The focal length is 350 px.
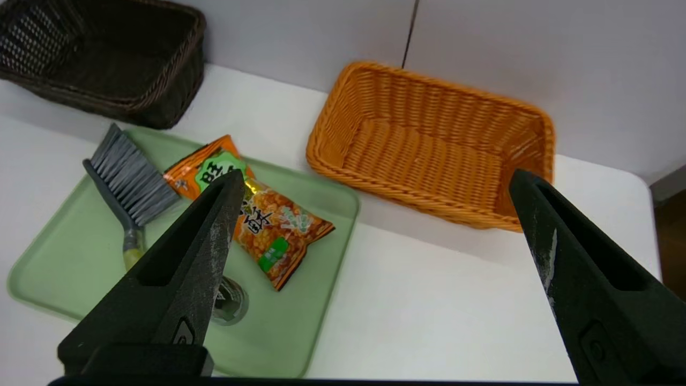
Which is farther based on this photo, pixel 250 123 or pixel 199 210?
pixel 250 123

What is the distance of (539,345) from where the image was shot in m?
0.408

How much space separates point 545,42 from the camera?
400mm

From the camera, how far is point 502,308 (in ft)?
1.399

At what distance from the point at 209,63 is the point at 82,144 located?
0.239 m

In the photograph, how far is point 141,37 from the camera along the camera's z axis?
22.46 inches

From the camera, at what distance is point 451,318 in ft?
1.373

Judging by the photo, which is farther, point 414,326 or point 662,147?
point 662,147

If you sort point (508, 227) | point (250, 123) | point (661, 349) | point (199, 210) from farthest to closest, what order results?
point (250, 123)
point (508, 227)
point (199, 210)
point (661, 349)

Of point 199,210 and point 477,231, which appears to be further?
point 477,231

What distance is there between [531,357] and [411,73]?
391 mm

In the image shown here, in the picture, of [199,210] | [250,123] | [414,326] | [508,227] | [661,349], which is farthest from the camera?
[250,123]

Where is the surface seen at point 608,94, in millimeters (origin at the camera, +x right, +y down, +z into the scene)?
(330, -127, 434)

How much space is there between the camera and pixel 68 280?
42.1cm

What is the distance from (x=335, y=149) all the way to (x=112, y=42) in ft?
1.493

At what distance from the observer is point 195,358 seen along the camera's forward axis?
2.21 inches

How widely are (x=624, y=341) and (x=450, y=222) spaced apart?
1.389 feet

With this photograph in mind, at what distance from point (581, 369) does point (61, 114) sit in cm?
70.4

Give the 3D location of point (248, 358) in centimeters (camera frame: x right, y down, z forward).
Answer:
(-10.9, 18.3, 38.8)

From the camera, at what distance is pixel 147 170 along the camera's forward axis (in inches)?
17.59

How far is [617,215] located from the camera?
495mm

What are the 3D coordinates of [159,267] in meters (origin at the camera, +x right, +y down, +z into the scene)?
(-0.043, 0.017, 0.080)

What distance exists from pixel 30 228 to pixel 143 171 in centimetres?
17.2
